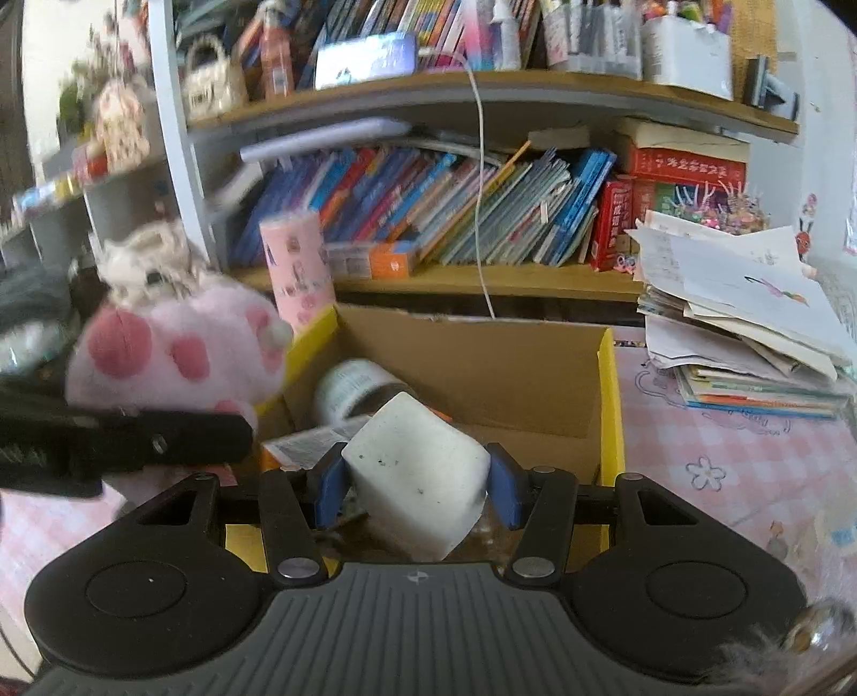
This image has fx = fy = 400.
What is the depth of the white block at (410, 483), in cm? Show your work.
Physical span ≈ 4.2 cm
Edge pixels: (376, 522), (459, 431)
Span in the image = √((459 - 376)² + (522 - 431)²) = 123 px
Depth = focal length × physical span / span in the image = 400 × 4.2 / 123 = 13.7 cm
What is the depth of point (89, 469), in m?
0.084
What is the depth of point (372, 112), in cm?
55.9
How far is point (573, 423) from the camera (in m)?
0.333
